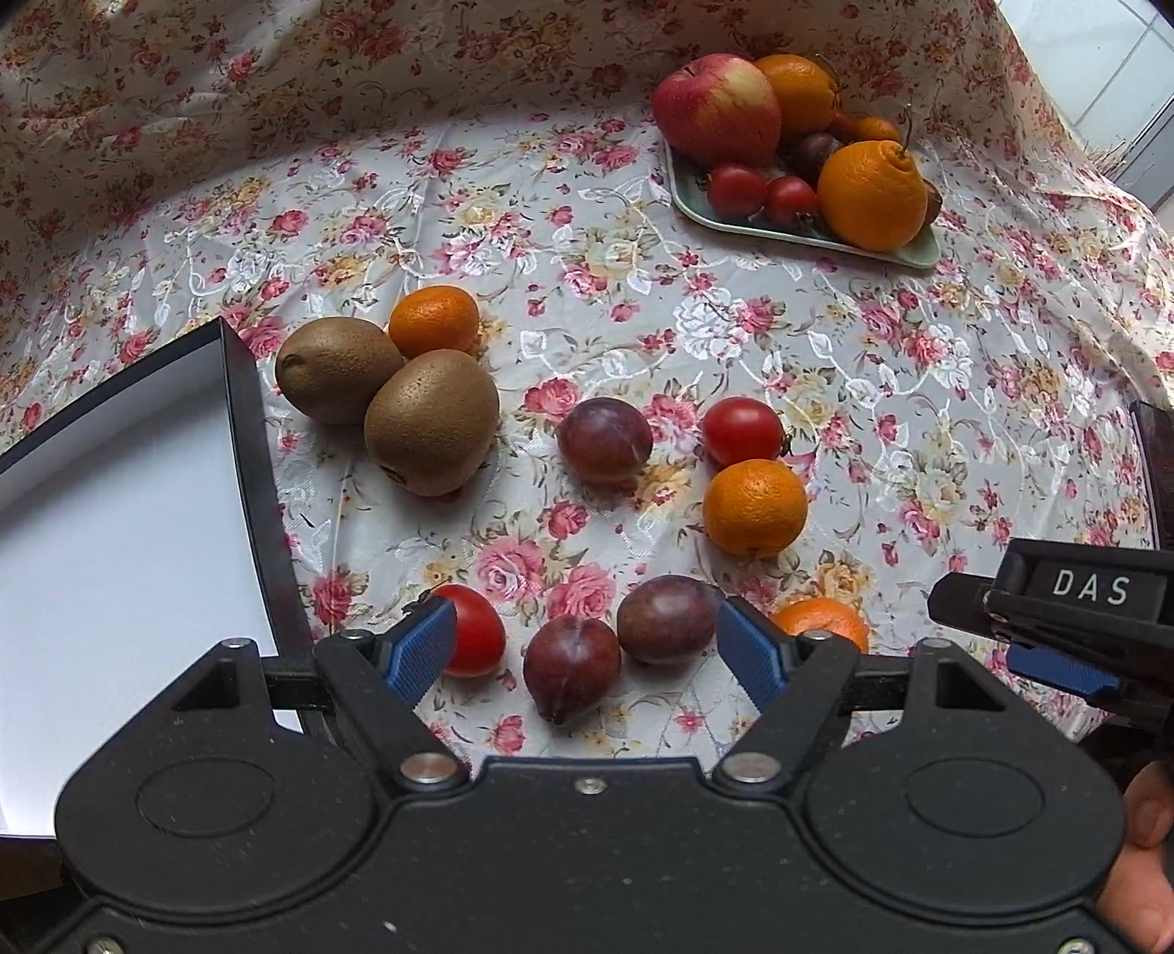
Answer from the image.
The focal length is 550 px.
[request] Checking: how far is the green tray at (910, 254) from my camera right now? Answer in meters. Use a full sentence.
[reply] The camera sees the green tray at (910, 254) at a depth of 0.279 m.
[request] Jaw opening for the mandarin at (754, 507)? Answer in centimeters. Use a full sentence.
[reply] The real width of the mandarin at (754, 507) is roughly 4.1 cm.
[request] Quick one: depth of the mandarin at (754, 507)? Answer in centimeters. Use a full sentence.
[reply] From the viewpoint of this photo, the mandarin at (754, 507) is 19.4 cm away.
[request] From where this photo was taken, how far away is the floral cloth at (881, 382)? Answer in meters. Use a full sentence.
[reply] In this image, the depth of the floral cloth at (881, 382) is roughly 0.254 m.
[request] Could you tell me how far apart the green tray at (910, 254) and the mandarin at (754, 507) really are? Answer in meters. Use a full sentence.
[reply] Between the green tray at (910, 254) and the mandarin at (754, 507), the distance is 0.222 m.
